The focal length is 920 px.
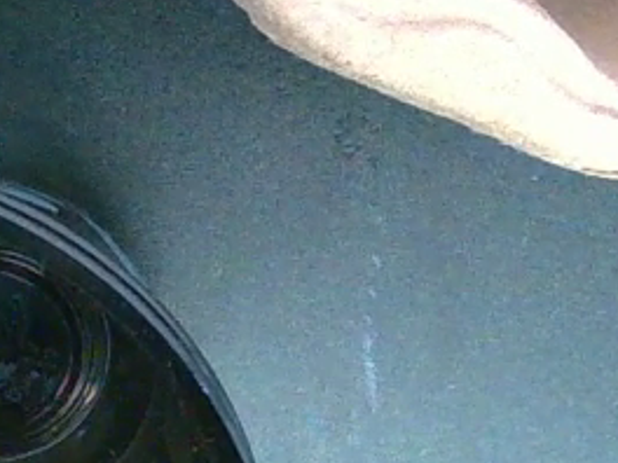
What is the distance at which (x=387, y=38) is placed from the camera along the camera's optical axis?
0.402 feet

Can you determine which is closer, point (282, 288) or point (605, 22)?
point (605, 22)

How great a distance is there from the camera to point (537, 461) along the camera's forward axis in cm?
20.1

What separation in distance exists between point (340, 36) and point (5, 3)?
0.262 feet

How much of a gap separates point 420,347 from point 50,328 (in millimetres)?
75

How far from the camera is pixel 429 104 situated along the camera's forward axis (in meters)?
0.129

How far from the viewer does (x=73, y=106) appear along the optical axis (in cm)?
17.4

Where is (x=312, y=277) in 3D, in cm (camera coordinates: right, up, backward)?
(0.0, -0.9, -18.7)

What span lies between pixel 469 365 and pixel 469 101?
8.3 centimetres

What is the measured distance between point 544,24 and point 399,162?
60 millimetres

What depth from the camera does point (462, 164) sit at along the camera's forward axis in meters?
0.187

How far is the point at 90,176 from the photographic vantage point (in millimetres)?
177

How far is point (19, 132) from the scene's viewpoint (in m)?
0.173

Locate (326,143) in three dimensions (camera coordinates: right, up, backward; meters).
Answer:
(0.003, 0.017, -0.183)

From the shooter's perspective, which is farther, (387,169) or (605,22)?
(387,169)

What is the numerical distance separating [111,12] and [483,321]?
97 millimetres

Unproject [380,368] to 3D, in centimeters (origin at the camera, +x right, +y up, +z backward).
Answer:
(1.4, -2.8, -19.2)

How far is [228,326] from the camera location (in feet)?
0.609

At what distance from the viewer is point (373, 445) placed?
7.67 inches

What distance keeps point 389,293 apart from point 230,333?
0.033m
